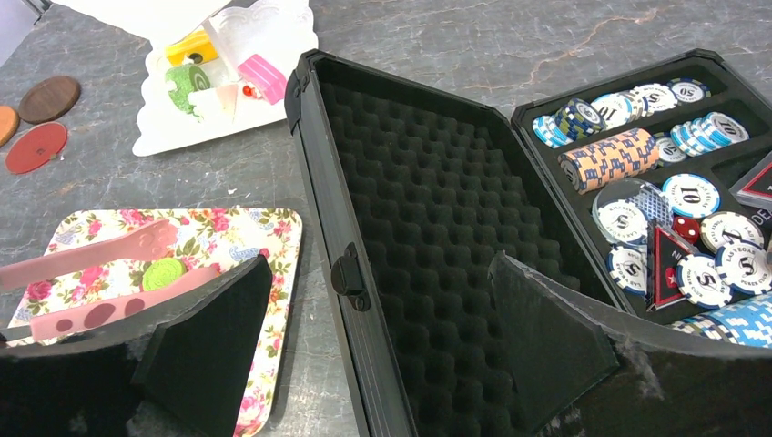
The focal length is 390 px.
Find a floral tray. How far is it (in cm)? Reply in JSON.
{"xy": [223, 236], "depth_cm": 42.2}
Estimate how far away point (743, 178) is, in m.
0.32
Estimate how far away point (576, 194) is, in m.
0.33
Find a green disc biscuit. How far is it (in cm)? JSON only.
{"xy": [167, 269], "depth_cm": 40.4}
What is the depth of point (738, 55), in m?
0.43
